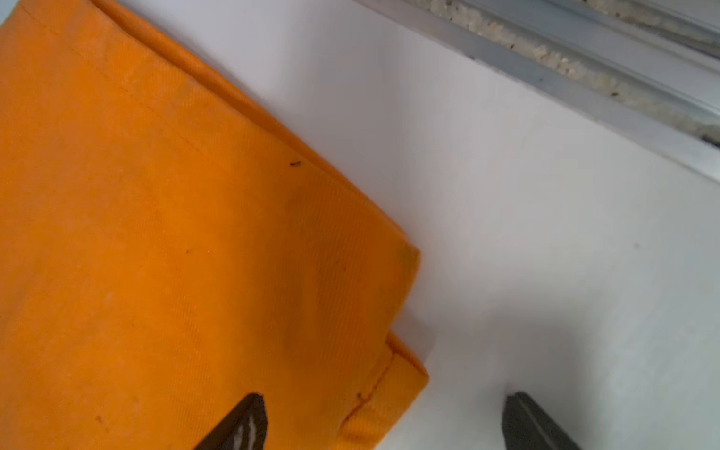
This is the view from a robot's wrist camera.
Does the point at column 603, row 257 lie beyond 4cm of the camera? yes
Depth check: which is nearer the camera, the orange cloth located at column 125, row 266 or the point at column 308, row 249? point at column 308, row 249
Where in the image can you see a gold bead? can't see any gold bead
